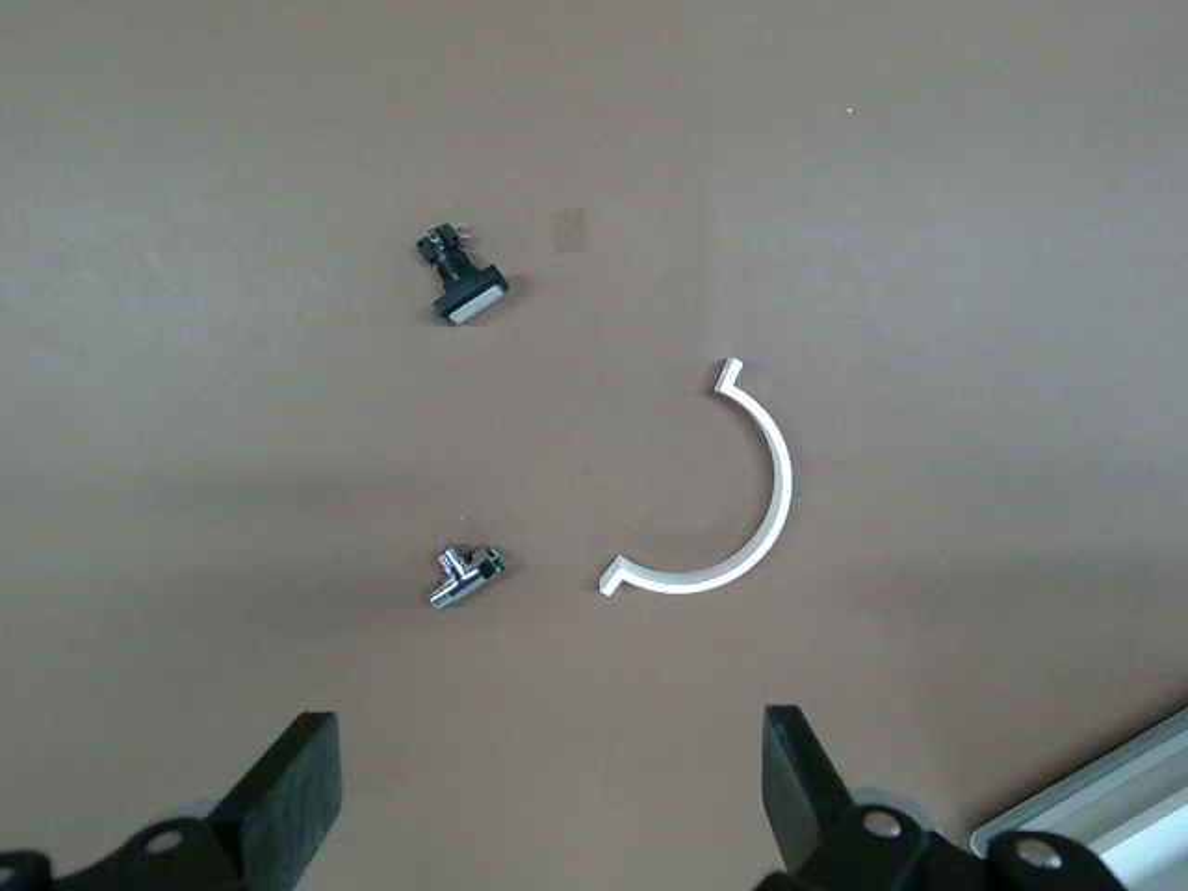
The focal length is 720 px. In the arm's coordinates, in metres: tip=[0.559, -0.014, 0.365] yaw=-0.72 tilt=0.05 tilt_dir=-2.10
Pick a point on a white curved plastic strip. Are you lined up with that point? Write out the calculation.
White curved plastic strip: at (624, 570)
Spot straight below the gripper: (581, 470)
Error right in the picture ≈ 0.029 m
Error up in the picture ≈ -0.071 m
Picture right, in the arm's axes = (cos(yaw), sin(yaw)) = (cos(-0.72), sin(-0.72)) = (0.752, -0.659)
Picture up, in the arm's axes = (-sin(yaw), cos(yaw)) = (0.659, 0.752)
Move = error right × picture right + error up × picture up = 0.029 × (0.752, -0.659) + (-0.071) × (0.659, 0.752) = (-0.025, -0.073) m
Goal = tip + move = (0.559, -0.014) + (-0.025, -0.073) = (0.534, -0.087) m
Length of the move = √((-0.025)² + (-0.073)²) = 0.077 m
Lined up (within 0.02 m)? 0.077 ≥ 0.02, so no
